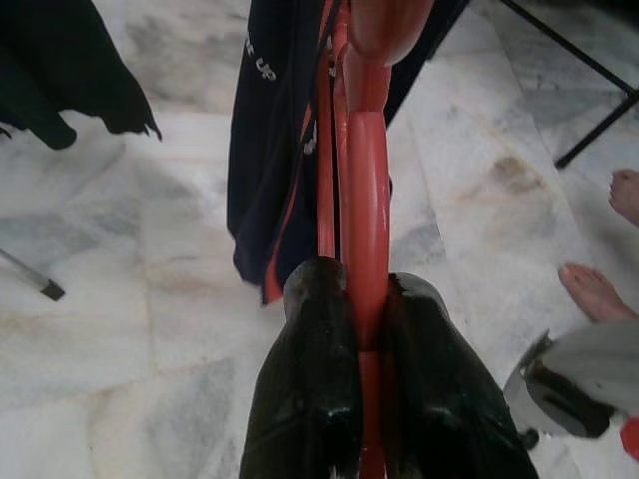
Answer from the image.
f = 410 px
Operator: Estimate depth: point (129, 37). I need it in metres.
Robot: From the lens, point (129, 37) is about 0.923 metres away.
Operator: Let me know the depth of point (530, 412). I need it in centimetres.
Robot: The distance from the camera to point (530, 412) is 43.2 centimetres.
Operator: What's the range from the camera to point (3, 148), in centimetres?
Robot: Point (3, 148) sits 81.8 centimetres from the camera.
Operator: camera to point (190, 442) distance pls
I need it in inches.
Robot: Point (190, 442) lies at roughly 26.4 inches from the camera.
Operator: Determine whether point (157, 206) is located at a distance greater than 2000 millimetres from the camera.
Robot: no
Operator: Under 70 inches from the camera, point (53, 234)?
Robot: yes
